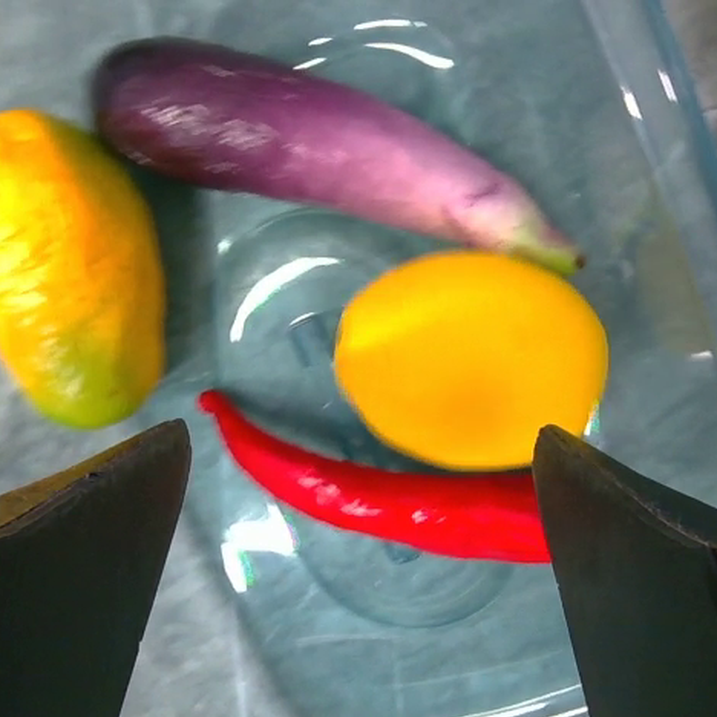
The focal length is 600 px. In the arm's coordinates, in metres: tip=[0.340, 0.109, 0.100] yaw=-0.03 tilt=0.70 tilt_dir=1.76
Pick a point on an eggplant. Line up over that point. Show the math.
Eggplant: pixel (215, 115)
Spot straight below the gripper: (386, 398)
Error right in the image ~ -0.054 m
Error up in the image ~ 0.085 m
Image right, in the arm's axes = (cos(yaw), sin(yaw)) = (cos(-0.03), sin(-0.03)) = (1.000, -0.030)
Image up, in the arm's axes = (-sin(yaw), cos(yaw)) = (0.030, 1.000)
Move = error right * image right + error up * image up = -0.054 * (1.000, -0.030) + 0.085 * (0.030, 1.000) = (-0.051, 0.087) m
Target = tip + move = (0.340, 0.109) + (-0.051, 0.087) = (0.289, 0.196) m
Length of the move = sqrt((-0.051)**2 + 0.087**2) = 0.101 m
Lined up before the move (within 0.02 m)? 0.101 >= 0.02, so no
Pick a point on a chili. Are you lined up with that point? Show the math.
Chili: pixel (466, 517)
Spot straight below the gripper: (386, 398)
Error right in the image ~ 0.025 m
Error up in the image ~ -0.043 m
Image right, in the arm's axes = (cos(yaw), sin(yaw)) = (cos(-0.03), sin(-0.03)) = (1.000, -0.030)
Image up, in the arm's axes = (-sin(yaw), cos(yaw)) = (0.030, 1.000)
Move = error right * image right + error up * image up = 0.025 * (1.000, -0.030) + (-0.043) * (0.030, 1.000) = (0.024, -0.044) m
Target = tip + move = (0.340, 0.109) + (0.024, -0.044) = (0.364, 0.065) m
Length of the move = sqrt(0.024**2 + (-0.044)**2) = 0.050 m
Lined up (within 0.02 m)? 0.050 >= 0.02, so no
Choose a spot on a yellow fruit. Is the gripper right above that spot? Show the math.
Yellow fruit: pixel (466, 351)
Spot straight below the gripper: (386, 398)
Error right in the image ~ 0.025 m
Error up in the image ~ 0.016 m
Image right, in the arm's axes = (cos(yaw), sin(yaw)) = (cos(-0.03), sin(-0.03)) = (1.000, -0.030)
Image up, in the arm's axes = (-sin(yaw), cos(yaw)) = (0.030, 1.000)
Move = error right * image right + error up * image up = 0.025 * (1.000, -0.030) + 0.016 * (0.030, 1.000) = (0.025, 0.015) m
Target = tip + move = (0.340, 0.109) + (0.025, 0.015) = (0.365, 0.124) m
Length of the move = sqrt(0.025**2 + 0.015**2) = 0.029 m
Lined up (within 0.02 m)? 0.029 >= 0.02, so no
